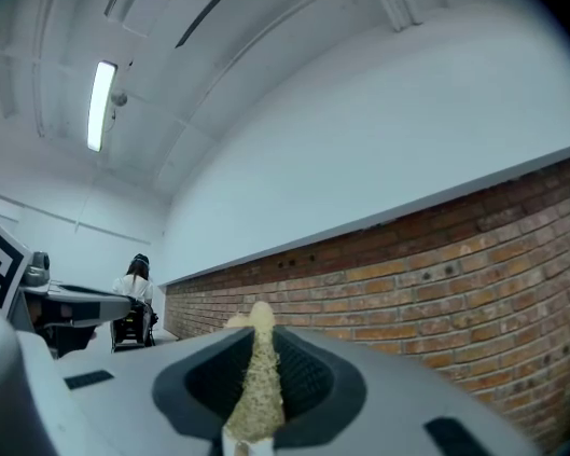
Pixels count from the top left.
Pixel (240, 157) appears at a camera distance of 125.4 cm.
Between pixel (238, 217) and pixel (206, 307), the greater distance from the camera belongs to pixel (206, 307).
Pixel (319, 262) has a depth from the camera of 73.8 cm.
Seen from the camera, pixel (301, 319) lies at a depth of 68.3 cm.
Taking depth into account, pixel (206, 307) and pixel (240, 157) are 128.1 cm apart.
